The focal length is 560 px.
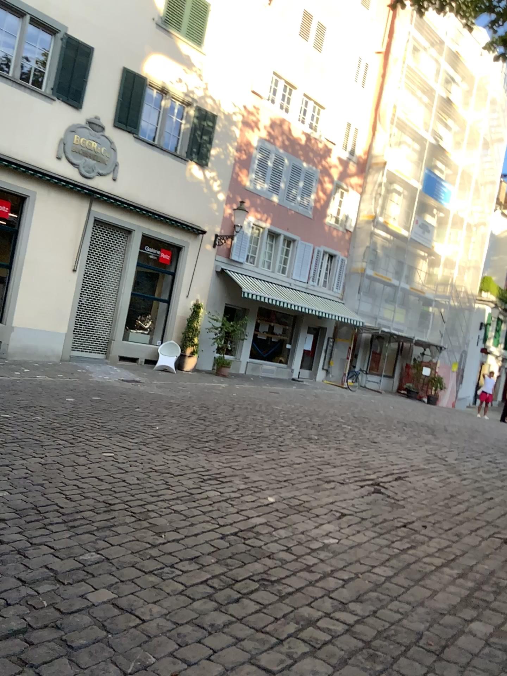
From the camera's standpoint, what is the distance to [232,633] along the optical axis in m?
2.47

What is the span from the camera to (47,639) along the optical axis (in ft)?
7.52

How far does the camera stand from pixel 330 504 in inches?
185

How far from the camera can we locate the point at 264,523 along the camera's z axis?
4070mm

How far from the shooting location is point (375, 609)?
2.82 metres

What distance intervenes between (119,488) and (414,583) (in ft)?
7.82

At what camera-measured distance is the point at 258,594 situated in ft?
9.46

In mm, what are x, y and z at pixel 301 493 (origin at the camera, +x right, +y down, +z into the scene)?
(427, 1437, 4941)

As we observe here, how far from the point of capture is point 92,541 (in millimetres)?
3332

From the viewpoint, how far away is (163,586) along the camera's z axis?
2865 millimetres

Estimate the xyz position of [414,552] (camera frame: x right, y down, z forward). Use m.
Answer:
(1.07, 1.46, 3.71)

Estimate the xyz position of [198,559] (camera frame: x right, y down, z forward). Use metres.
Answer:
(-0.32, 1.33, 3.26)

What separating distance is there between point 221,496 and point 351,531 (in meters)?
1.11

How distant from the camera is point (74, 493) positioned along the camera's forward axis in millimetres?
4219
